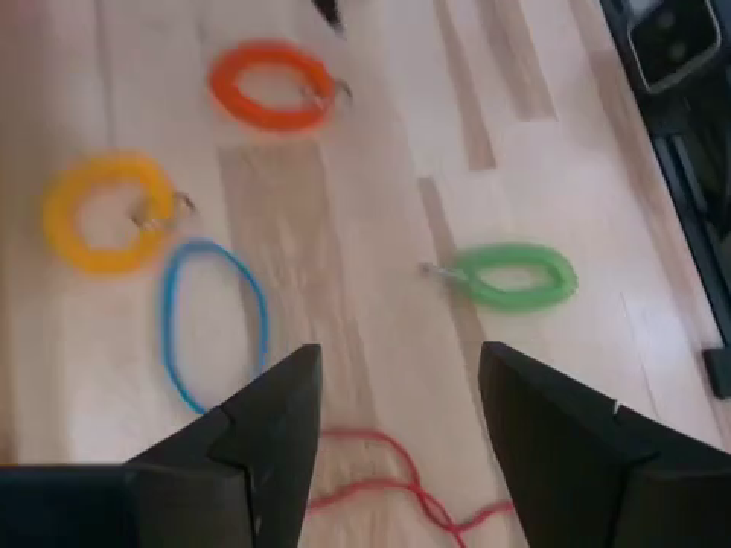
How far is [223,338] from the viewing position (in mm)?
200

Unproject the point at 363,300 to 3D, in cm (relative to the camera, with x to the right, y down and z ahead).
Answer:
(-0.1, 1.2, 21.6)

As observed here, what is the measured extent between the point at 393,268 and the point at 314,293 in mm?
38

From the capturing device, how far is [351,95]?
9.48 inches

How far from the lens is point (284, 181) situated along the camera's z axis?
223mm

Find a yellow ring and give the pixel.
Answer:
[108, 213]

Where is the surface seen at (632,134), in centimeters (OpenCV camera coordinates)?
(14.7, -7.7, 27.2)

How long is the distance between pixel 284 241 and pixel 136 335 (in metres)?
0.071

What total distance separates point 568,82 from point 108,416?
277mm

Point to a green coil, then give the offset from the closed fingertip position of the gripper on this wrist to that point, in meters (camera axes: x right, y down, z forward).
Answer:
(515,277), offset (0.061, -0.018, 0.123)

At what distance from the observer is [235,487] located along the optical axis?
2.05 inches

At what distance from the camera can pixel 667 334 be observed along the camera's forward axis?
0.245 meters

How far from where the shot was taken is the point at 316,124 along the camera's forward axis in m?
0.230

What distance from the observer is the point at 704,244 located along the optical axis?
263mm

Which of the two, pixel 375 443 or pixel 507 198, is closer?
pixel 375 443

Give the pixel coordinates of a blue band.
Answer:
(213, 323)

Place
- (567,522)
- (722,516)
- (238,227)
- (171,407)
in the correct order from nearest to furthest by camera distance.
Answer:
(722,516) → (567,522) → (171,407) → (238,227)

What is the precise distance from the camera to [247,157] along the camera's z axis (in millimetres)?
222

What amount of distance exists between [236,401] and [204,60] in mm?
203

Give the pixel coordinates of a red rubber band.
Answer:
(383, 484)

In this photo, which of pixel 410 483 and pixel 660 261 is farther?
pixel 660 261
